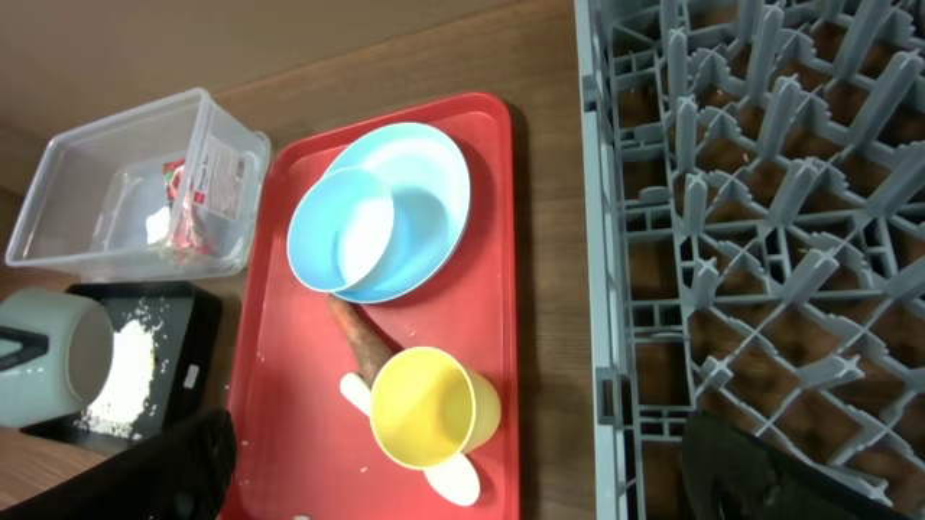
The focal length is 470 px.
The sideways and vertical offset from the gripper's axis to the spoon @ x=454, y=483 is 0.004m to the left and 0.227m down.
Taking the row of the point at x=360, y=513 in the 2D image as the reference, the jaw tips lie above it.
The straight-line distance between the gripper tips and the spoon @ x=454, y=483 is 0.288m.
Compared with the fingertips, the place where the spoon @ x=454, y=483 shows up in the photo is lower.
